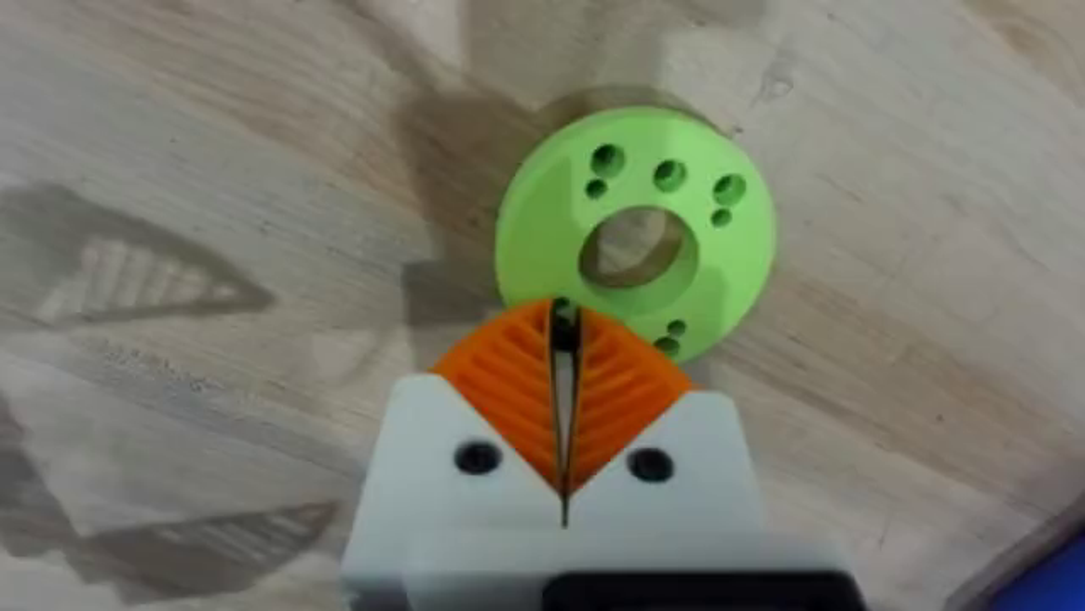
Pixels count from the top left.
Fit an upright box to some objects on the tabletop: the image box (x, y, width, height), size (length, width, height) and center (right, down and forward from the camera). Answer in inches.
green ring disc: [495, 107, 280, 255]; [3.6, 3.0, 0.7]; [1.3, -1.0, 8.2] in

